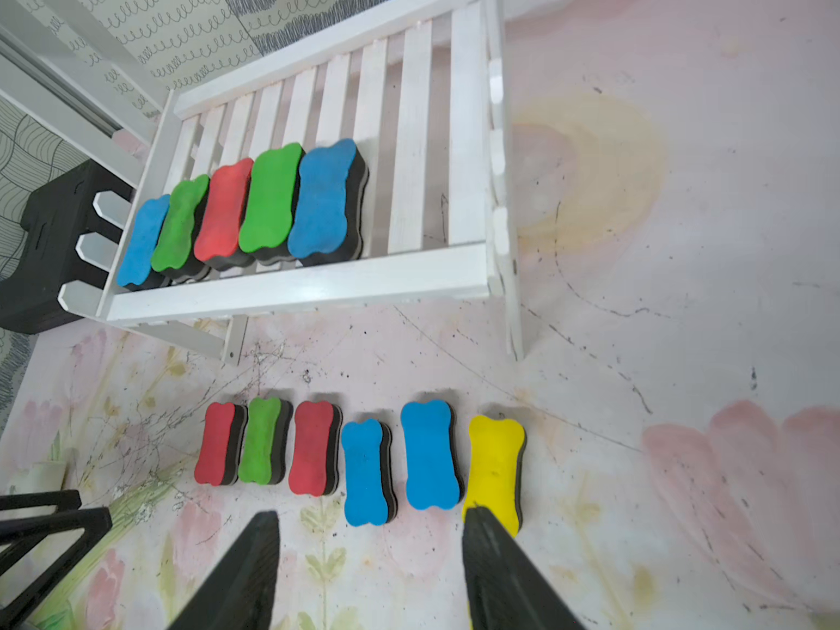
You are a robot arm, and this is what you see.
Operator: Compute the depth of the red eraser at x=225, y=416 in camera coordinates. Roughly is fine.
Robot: Close to 36 cm.
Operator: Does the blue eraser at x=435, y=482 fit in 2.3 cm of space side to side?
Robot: No.
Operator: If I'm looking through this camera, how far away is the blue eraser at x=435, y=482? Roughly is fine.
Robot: Around 26 cm.
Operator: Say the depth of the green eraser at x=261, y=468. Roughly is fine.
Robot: Estimated at 32 cm.
